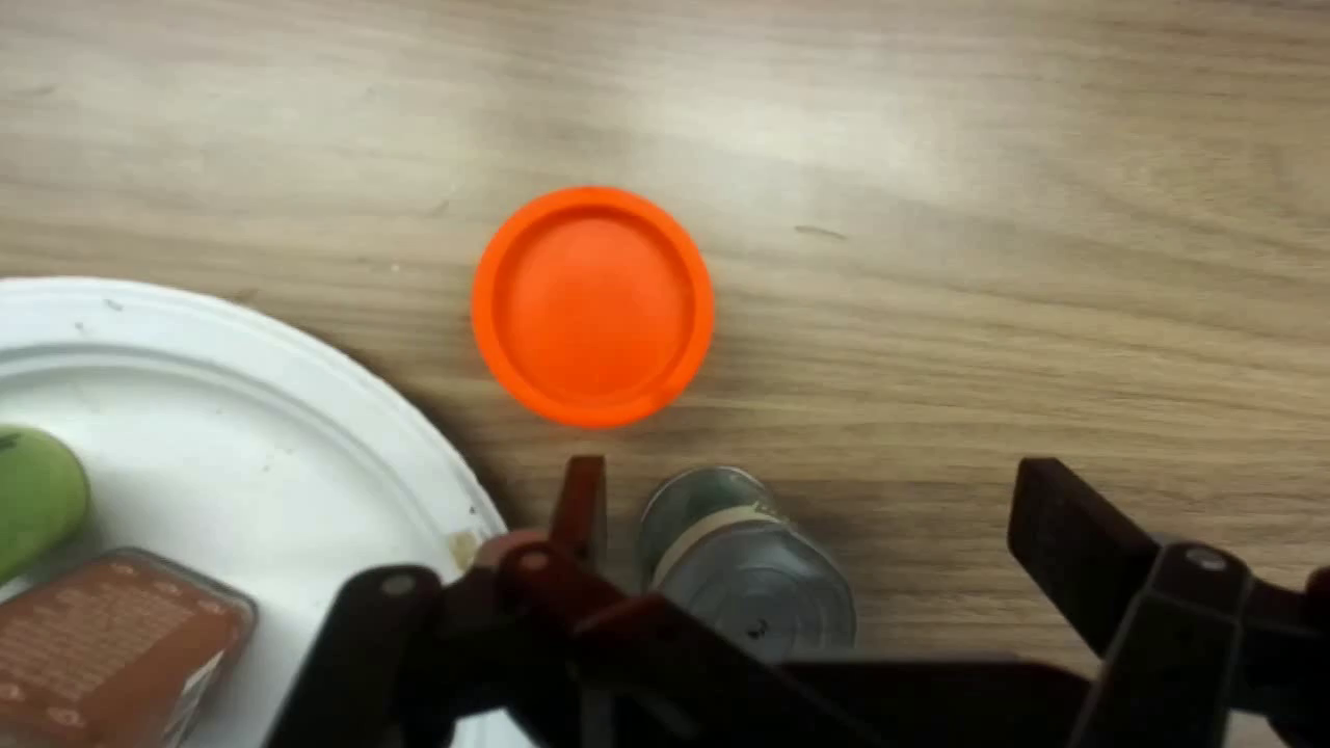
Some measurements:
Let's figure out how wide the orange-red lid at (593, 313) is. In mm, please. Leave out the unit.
50
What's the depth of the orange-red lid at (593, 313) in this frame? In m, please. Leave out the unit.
0.162
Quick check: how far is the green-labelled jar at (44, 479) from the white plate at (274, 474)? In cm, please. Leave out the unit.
5.0
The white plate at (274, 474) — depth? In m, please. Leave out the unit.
0.207
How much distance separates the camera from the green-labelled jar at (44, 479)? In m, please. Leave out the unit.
0.185
